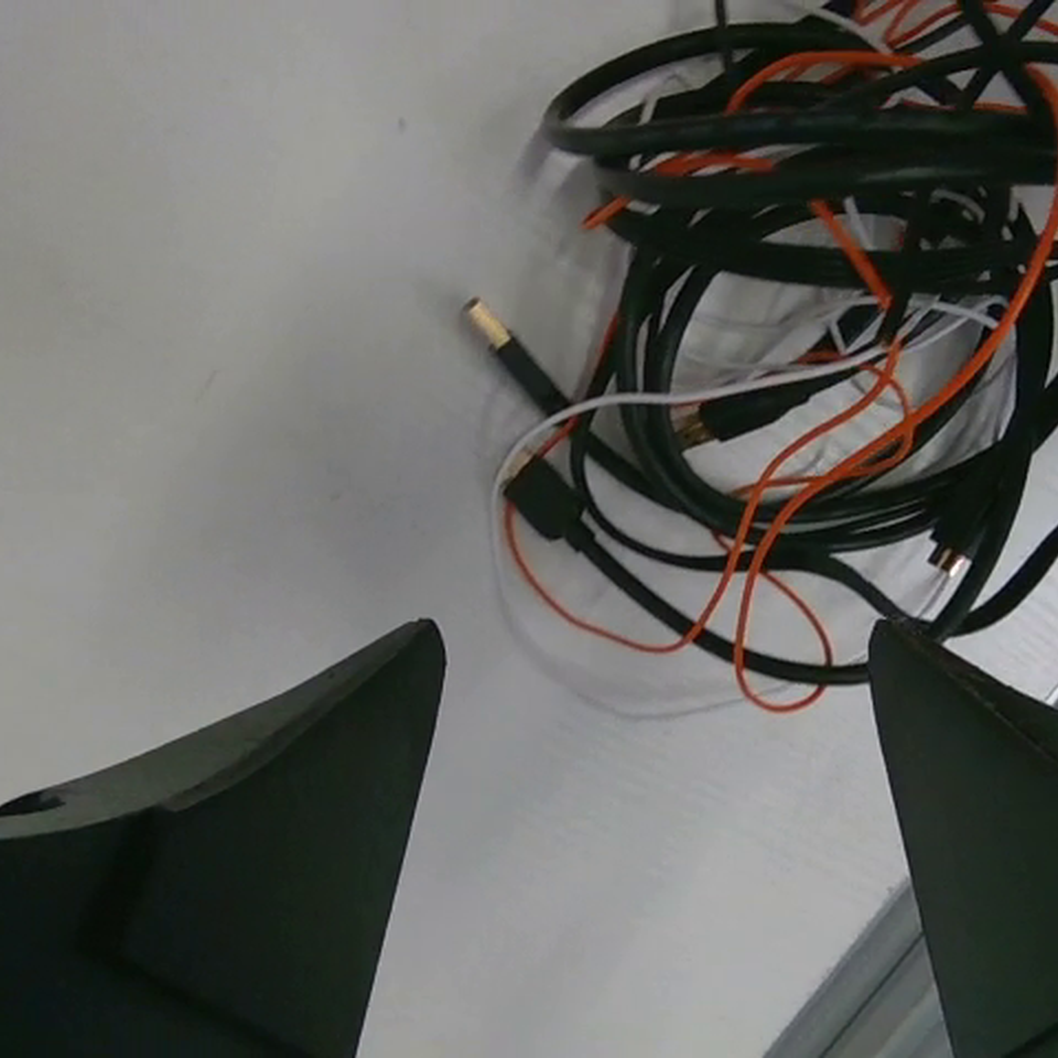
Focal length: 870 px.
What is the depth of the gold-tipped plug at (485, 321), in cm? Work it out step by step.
True size ≈ 1.4 cm
Opposite edges: (468, 302), (506, 345)
Size in pixels = √((506 - 468)² + (345 - 302)²) = 57 px
Depth = focal length × true size / size in pixels = 870 × 1.4 / 57 = 21.4 cm
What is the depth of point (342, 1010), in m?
0.106
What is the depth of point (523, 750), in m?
0.264
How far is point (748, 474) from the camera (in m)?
0.250
